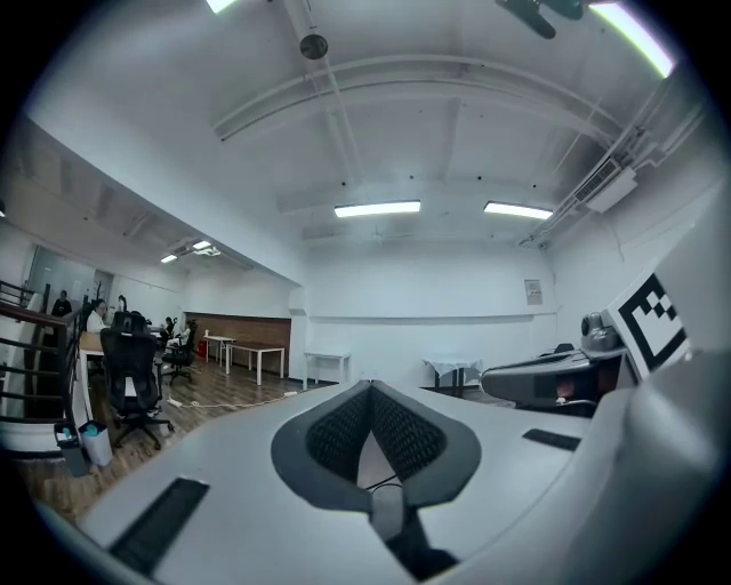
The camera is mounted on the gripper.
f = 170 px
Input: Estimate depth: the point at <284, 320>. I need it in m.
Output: Somewhere near 4.08 metres.
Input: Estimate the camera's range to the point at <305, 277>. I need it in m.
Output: I'd estimate 3.91 metres.
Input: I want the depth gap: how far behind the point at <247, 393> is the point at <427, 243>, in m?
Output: By about 1.20 metres.
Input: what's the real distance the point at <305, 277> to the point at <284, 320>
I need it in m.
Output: 1.25 metres or so.
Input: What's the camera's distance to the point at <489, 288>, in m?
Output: 3.36 metres.
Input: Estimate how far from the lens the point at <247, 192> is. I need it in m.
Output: I'd say 2.12 metres.
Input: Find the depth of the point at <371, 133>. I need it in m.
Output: Roughly 1.81 metres from the viewpoint.
